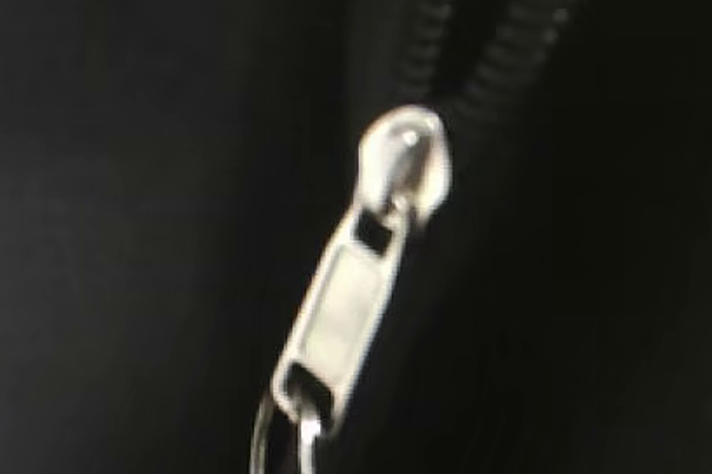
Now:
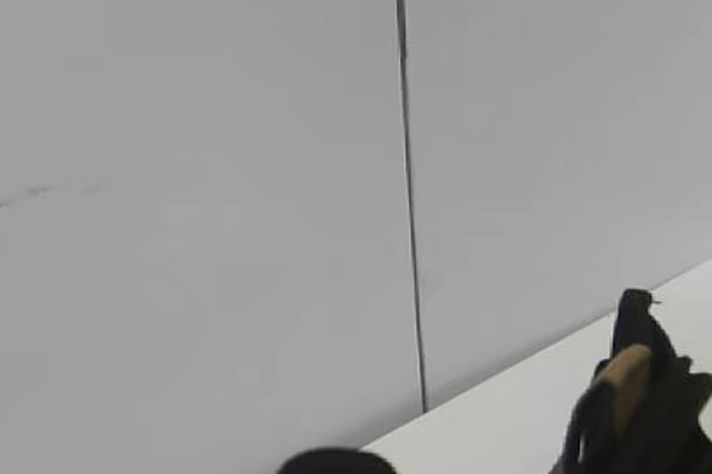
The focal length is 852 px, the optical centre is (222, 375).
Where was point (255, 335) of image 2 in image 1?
out of view
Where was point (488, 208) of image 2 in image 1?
out of view
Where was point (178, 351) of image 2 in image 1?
out of view
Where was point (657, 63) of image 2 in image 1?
out of view
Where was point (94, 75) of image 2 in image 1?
out of view
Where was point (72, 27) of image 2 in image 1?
out of view
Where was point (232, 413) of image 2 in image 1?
out of view
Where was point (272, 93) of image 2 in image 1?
out of view
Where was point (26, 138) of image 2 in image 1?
out of view
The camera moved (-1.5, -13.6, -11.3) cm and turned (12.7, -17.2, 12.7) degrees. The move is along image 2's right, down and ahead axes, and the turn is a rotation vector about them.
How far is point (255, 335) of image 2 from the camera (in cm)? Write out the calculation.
Same point in image 1: out of view, so can't triangulate
Estimated depth ≈ 62.4 cm
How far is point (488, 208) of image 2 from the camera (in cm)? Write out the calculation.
Same point in image 1: out of view, so can't triangulate
Estimated depth ≈ 70.6 cm
